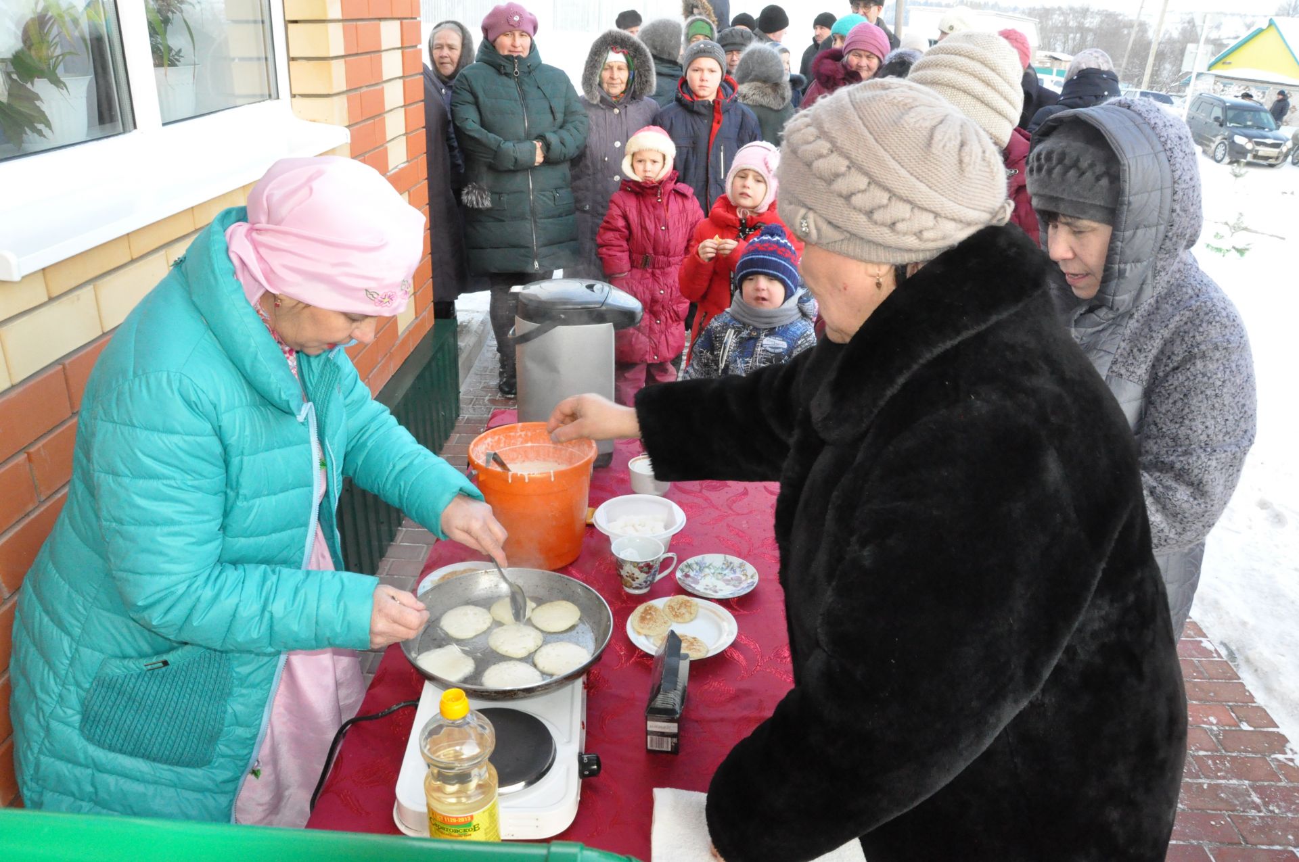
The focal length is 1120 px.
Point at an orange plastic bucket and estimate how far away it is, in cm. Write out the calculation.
Position in the image: (536, 492)
Edge pixels: (512, 424), (561, 565)
Span in the image = √((561 - 512)² + (565 - 424)²) = 149 px
Actual span ≈ 26.6 cm
Distance = focal length × actual span / span in the image = 1120 × 26.6 / 149 = 199.9 cm
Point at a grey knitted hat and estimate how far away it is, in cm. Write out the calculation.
Position in the image: (889, 174)
Edge pixels: (779, 166), (1003, 184)
Span in the image = √((1003 - 779)² + (184 - 166)²) = 225 px
Actual span ≈ 26.5 cm
Distance = focal length × actual span / span in the image = 1120 × 26.5 / 225 = 131.9 cm
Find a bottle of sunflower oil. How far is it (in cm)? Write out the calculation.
Position in the image: (460, 771)
Edge pixels: (451, 688), (467, 840)
Span in the image = √((467 - 451)² + (840 - 688)²) = 153 px
Actual span ≈ 18.5 cm
Distance = focal length × actual span / span in the image = 1120 × 18.5 / 153 = 135.4 cm
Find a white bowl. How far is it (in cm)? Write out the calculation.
Position in the image: (641, 510)
Edge pixels: (595, 513), (685, 518)
Span in the image = √((685 - 595)² + (518 - 513)²) = 90 px
Actual span ≈ 17.8 cm
Distance = focal length × actual span / span in the image = 1120 × 17.8 / 90 = 221.5 cm
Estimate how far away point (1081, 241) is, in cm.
196.2
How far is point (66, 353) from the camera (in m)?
1.87
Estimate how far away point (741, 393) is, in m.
1.87
